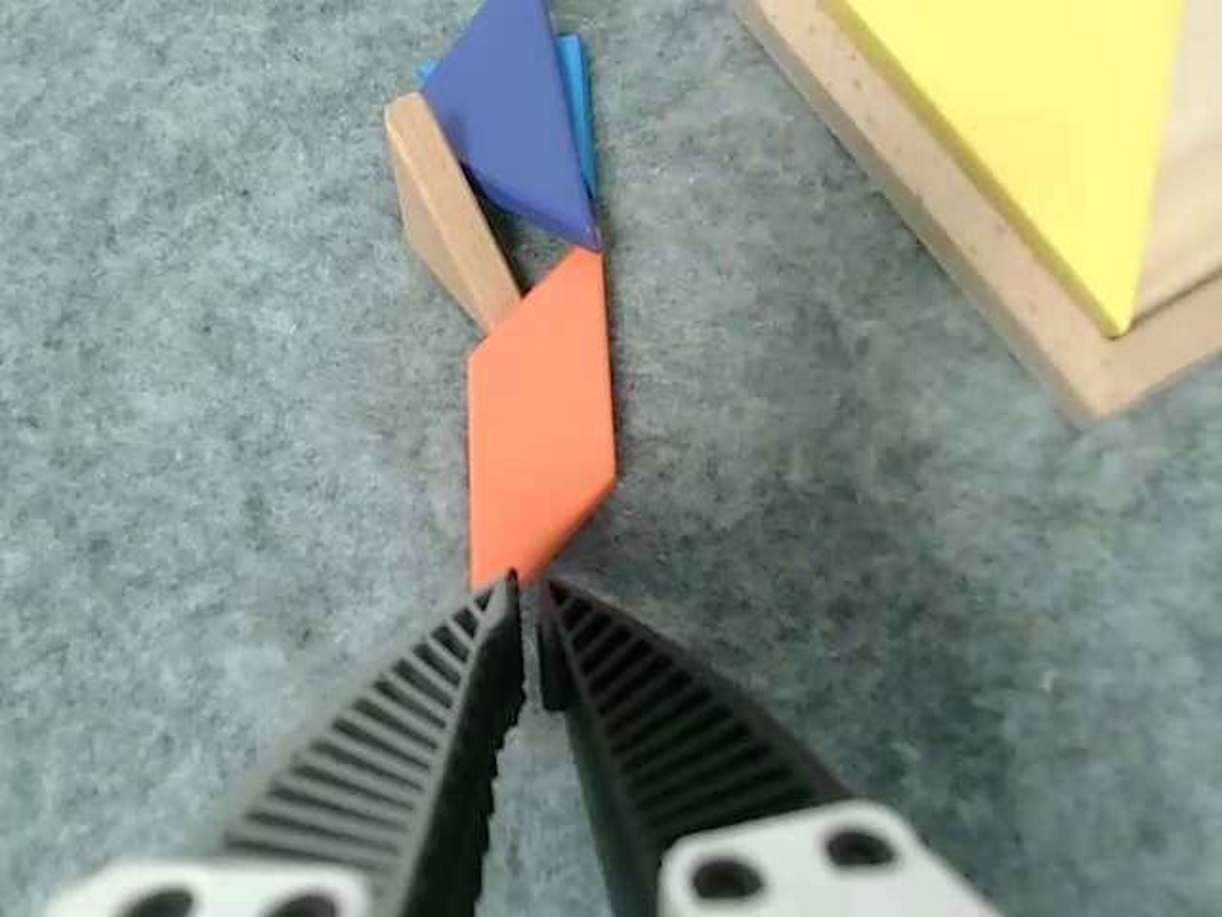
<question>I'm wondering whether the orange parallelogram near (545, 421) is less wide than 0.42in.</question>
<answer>no</answer>
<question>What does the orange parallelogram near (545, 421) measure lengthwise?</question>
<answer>Probably 1.9in.</answer>
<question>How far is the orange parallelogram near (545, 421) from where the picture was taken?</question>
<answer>5.5in or so.</answer>
